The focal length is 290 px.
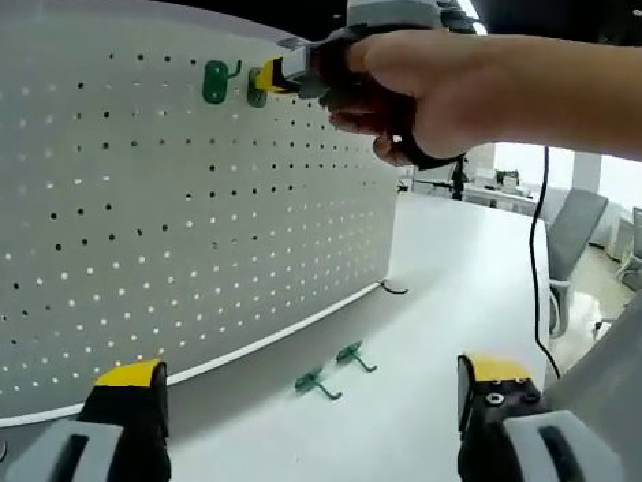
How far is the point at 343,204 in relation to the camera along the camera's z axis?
1.376ft

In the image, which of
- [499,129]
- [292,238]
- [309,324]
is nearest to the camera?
[499,129]

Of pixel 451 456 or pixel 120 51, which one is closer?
pixel 120 51

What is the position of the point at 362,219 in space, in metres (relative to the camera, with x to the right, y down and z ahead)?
(0.068, -0.035, 0.467)

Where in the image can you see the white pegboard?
[142, 197]

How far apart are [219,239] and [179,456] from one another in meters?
0.22

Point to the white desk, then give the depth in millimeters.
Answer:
(414, 305), 499 millimeters

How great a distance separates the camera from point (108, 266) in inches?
7.92

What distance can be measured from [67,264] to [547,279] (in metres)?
0.94

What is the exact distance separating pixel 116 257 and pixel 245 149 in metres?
0.16

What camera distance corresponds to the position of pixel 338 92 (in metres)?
0.20

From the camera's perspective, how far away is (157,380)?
85 mm

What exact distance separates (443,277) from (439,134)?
1.767 feet

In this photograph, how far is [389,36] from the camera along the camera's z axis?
0.438ft

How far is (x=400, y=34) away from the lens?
0.13 metres

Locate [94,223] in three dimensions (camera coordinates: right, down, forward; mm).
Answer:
(-186, -12, 185)

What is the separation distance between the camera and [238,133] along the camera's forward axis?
10.44 inches

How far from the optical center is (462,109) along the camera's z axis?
12.1 centimetres

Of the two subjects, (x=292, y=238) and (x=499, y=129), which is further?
(x=292, y=238)
